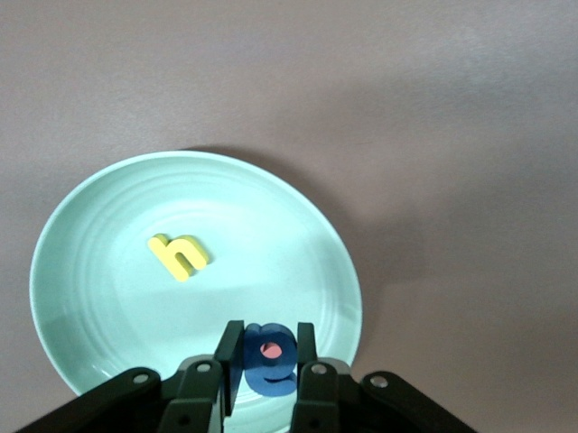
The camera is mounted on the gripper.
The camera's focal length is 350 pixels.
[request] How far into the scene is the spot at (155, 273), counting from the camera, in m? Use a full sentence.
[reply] The estimated depth of the spot at (155, 273) from the camera is 0.227 m.
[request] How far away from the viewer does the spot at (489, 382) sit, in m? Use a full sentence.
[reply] From where the picture was taken, the spot at (489, 382) is about 0.248 m away.
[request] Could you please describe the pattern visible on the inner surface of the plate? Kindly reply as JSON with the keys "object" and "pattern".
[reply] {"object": "plate", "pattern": "faint concentric rings"}
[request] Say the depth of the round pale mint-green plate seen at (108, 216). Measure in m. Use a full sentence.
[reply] The picture puts the round pale mint-green plate seen at (108, 216) at a depth of 0.214 m.
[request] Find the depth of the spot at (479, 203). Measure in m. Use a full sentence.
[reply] Looking through the camera, the spot at (479, 203) is about 0.214 m away.
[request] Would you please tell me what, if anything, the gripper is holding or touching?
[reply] The gripper is holding a blue object with a rounded, looped shape and a pinkish spot showing in its upper part.
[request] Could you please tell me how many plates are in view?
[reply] Just one plate.
